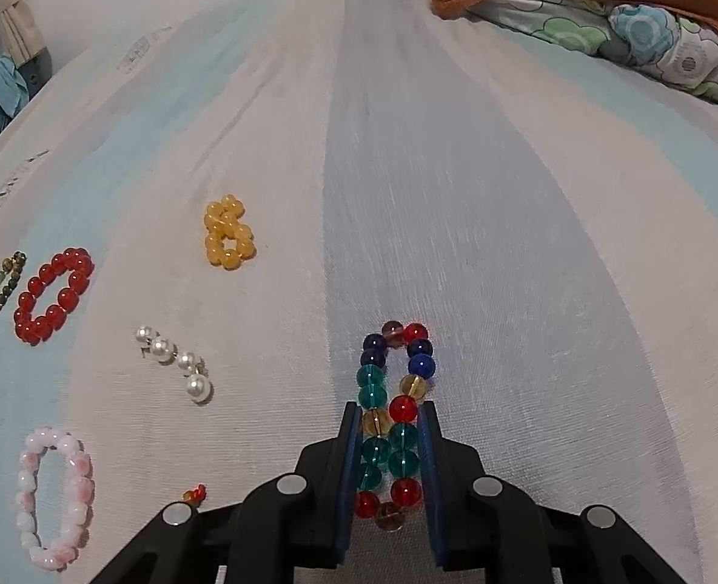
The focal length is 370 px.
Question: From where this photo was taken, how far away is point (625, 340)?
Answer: 0.142 meters.

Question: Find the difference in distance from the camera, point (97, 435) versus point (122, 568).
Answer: 0.091 meters.

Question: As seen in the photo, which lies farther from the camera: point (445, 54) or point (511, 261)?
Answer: Point (445, 54).

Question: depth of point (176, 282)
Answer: 0.186 meters.

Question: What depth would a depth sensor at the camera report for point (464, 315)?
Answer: 0.158 meters.

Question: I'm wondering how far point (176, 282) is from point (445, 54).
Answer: 0.436 meters.

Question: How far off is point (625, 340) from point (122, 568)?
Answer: 0.199 meters.

